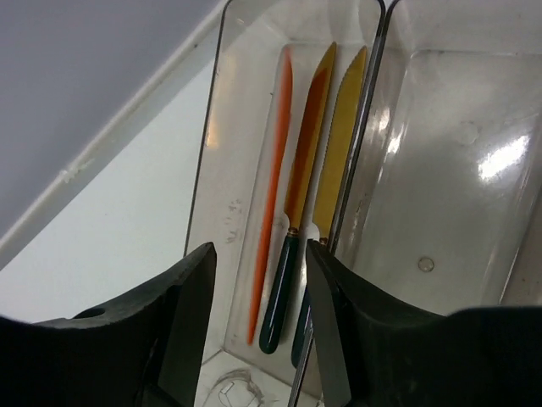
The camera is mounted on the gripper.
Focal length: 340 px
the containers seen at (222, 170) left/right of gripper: Left
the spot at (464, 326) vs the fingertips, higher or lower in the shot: Lower
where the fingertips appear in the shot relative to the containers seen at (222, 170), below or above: Below
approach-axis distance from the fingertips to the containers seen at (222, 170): 9 centimeters
